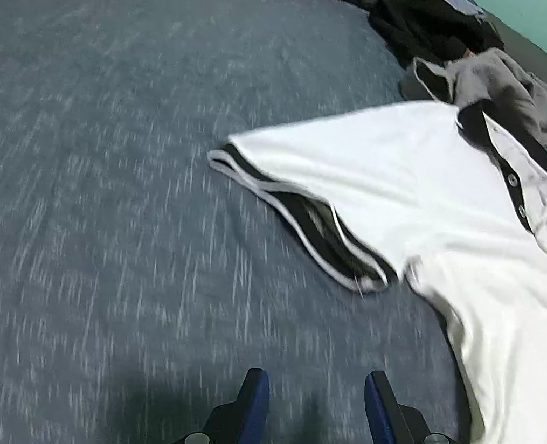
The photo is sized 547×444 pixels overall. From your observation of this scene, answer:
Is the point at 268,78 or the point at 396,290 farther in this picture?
the point at 268,78

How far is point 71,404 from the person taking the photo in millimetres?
124

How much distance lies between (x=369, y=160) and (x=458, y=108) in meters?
0.215

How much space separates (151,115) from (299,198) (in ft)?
0.443

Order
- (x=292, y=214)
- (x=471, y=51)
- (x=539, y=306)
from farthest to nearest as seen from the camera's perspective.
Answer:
(x=471, y=51) > (x=539, y=306) > (x=292, y=214)

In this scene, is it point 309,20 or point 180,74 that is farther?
point 309,20

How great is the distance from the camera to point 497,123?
363 mm

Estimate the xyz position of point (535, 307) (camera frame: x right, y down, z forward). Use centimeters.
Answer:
(27.9, 7.9, 26.3)

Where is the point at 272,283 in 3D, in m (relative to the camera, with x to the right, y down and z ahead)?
(-0.001, 0.036, 0.191)

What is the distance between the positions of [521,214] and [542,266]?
72 millimetres

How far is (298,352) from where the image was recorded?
17.5cm

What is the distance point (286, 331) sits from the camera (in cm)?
17.9

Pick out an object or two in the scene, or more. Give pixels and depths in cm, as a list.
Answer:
- white polo shirt (449, 203): 28.5 cm
- bed (71, 149): 19.9 cm
- black garment (428, 25): 51.9 cm

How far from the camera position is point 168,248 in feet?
0.594

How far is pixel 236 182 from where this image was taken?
0.222 m

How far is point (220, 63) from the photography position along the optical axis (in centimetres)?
30.7

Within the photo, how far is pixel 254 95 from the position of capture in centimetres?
28.8

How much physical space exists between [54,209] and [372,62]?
43.2 cm
